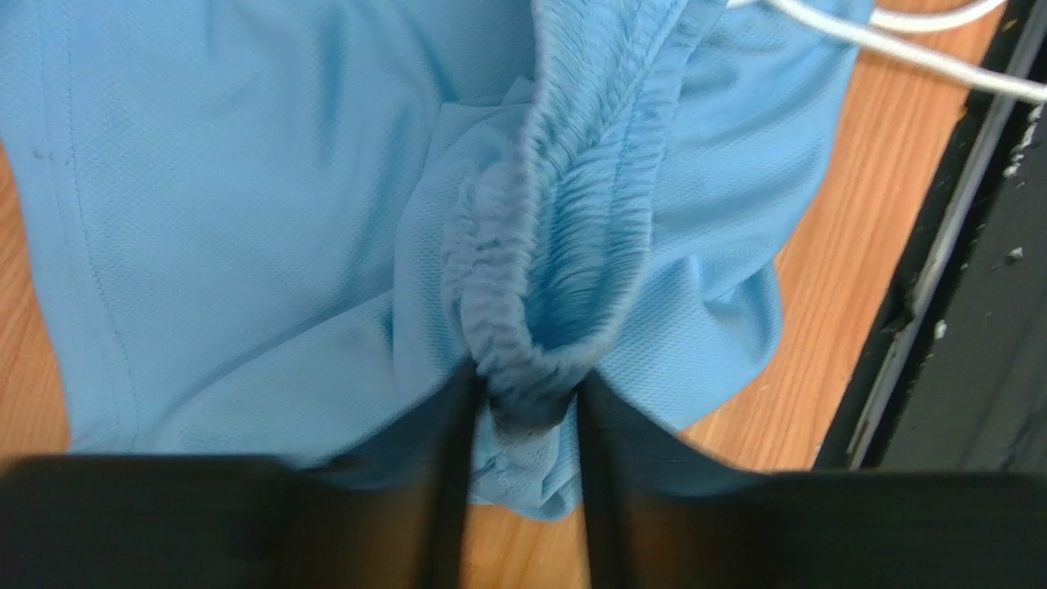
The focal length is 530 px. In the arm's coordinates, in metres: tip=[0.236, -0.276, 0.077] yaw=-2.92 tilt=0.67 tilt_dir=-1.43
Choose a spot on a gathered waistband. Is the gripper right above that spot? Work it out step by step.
Gathered waistband: pixel (577, 209)
Going straight down, the gripper lands at: (528, 367)
Offset right in the picture: about 0.017 m
Offset up in the picture: about 0.043 m
Picture right, in the arm's axes = (cos(yaw), sin(yaw)) = (cos(-2.92), sin(-2.92)) = (-0.976, -0.220)
Picture up, in the arm's axes = (-sin(yaw), cos(yaw)) = (0.220, -0.976)
Move = offset right * picture right + offset up * picture up = 0.017 * (-0.976, -0.220) + 0.043 * (0.220, -0.976) = (-0.007, -0.046) m
Goal = tip + move = (0.236, -0.276) + (-0.007, -0.046) = (0.229, -0.322) m
Length of the move = sqrt((-0.007)^2 + (-0.046)^2) = 0.047 m
Lined up (within 0.02 m)? 0.047 >= 0.02, so no
